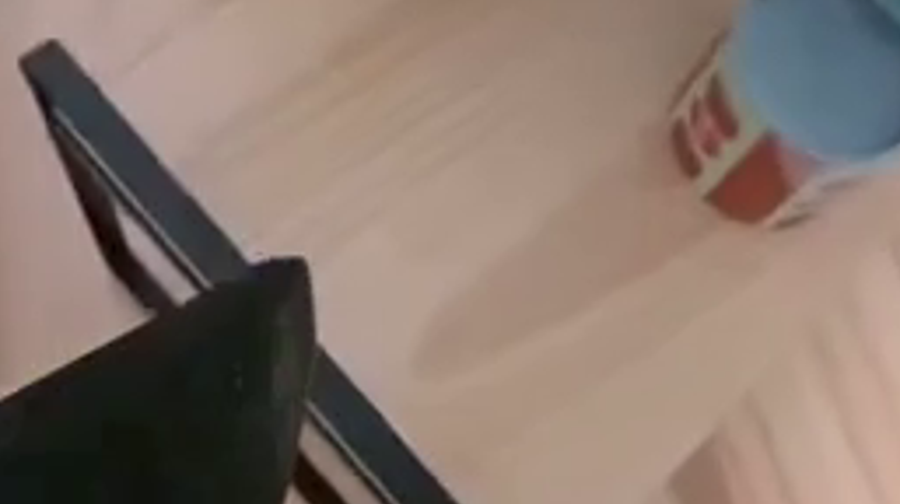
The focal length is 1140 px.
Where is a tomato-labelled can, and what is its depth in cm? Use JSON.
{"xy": [803, 99], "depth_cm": 32.4}
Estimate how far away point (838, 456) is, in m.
0.492
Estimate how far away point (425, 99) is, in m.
0.352
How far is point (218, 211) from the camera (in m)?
0.322
